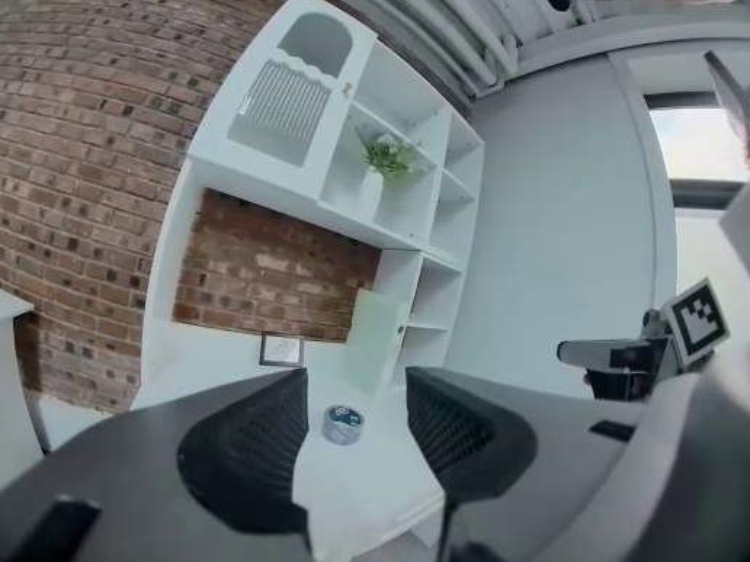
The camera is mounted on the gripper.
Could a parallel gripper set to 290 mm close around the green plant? Yep
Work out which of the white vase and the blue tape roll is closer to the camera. The blue tape roll
